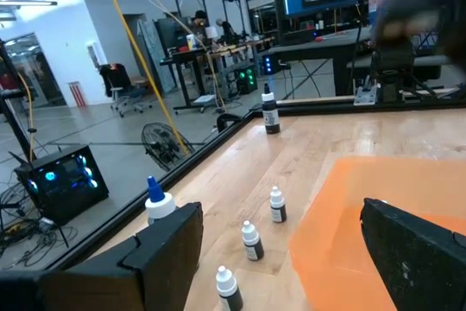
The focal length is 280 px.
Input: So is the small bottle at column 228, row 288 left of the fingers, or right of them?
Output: Relative to my fingers, the small bottle at column 228, row 288 is on my left.
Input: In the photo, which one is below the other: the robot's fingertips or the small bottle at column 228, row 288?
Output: In the photo, the small bottle at column 228, row 288 is below the robot's fingertips.
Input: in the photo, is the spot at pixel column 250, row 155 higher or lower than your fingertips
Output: The spot at pixel column 250, row 155 is higher in the photo.
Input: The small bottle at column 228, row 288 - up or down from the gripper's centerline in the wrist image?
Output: To be aimed dead at the small bottle at column 228, row 288, I should move in my camera view down.
